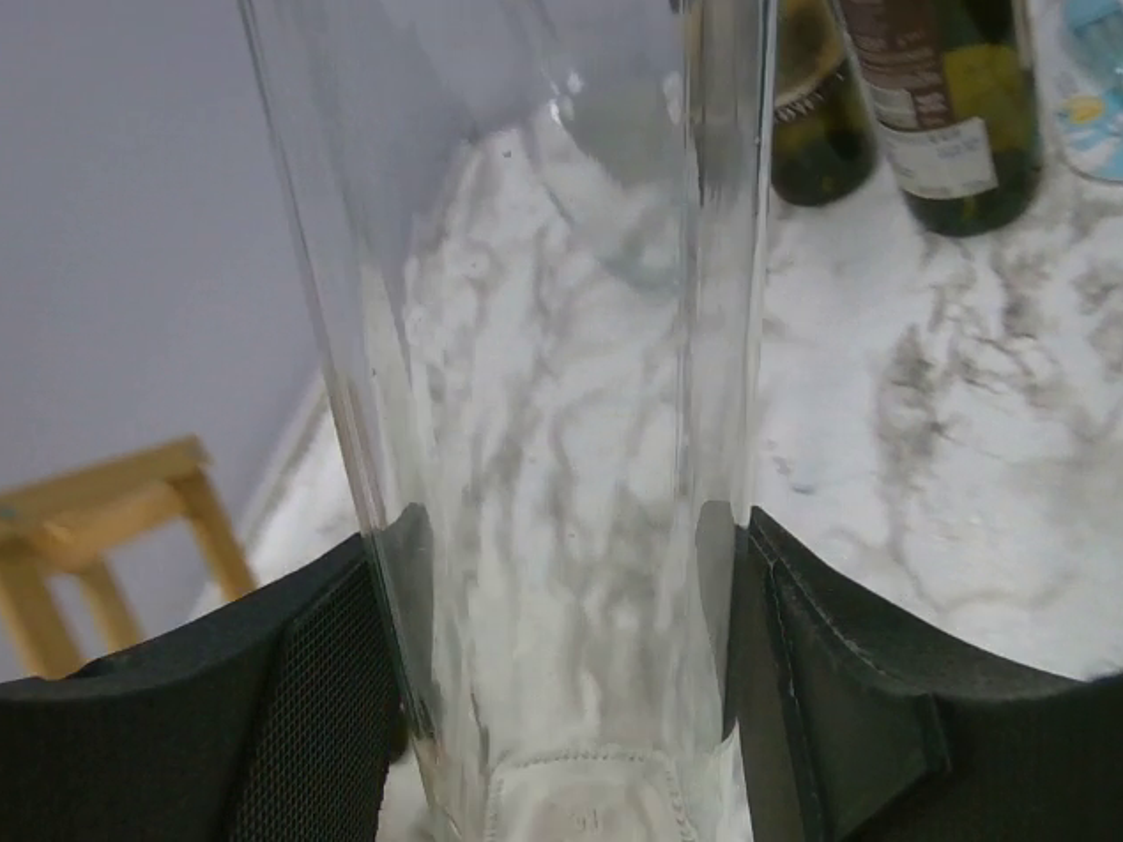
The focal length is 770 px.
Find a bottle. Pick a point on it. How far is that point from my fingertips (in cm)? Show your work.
Where the fingertips would meet: at (572, 524), depth: about 14.9 cm
Bottle: at (943, 53), depth: about 33.6 cm
Ahead = object depth - fingertip depth = 33.6 - 14.9 = 18.7 cm
Right of the fingertips: about 15.5 cm
Down from the fingertips: about -18.4 cm
Straight-line distance = sqrt(ahead^2 + right^2 + down^2) = sqrt(18.7^2 + 15.5^2 + (-18.4)^2) = 30.5 cm
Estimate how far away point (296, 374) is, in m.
0.705
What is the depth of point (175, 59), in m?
0.610
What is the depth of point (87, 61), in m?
0.559
